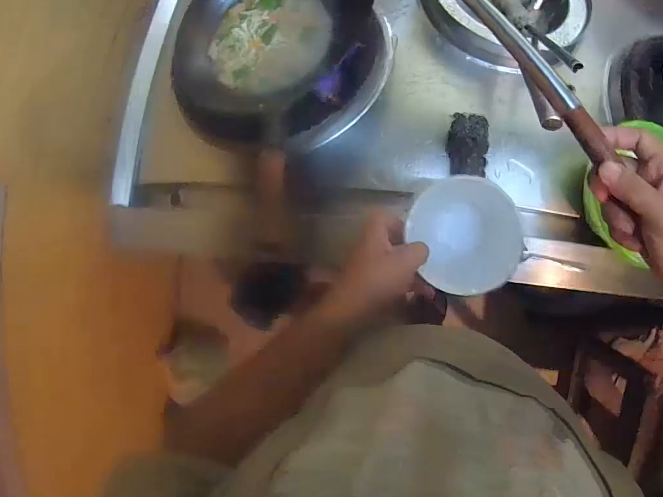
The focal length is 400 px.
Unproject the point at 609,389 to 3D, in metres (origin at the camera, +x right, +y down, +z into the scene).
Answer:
(0.603, 0.296, 0.685)

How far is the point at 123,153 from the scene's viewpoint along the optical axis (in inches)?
27.26

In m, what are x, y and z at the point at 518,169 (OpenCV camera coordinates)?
(0.305, -0.139, 0.611)

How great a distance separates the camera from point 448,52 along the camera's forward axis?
0.648 metres

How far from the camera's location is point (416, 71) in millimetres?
657

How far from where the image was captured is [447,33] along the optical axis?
647 mm

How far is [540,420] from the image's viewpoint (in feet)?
0.801

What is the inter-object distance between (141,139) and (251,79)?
0.255m

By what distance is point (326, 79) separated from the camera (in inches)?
23.53

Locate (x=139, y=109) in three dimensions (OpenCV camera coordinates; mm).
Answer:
(-382, -279, 699)

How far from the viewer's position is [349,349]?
1.183ft

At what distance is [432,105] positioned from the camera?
64.5 centimetres

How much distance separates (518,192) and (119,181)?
2.372ft

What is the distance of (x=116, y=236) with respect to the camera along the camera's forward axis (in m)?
0.942
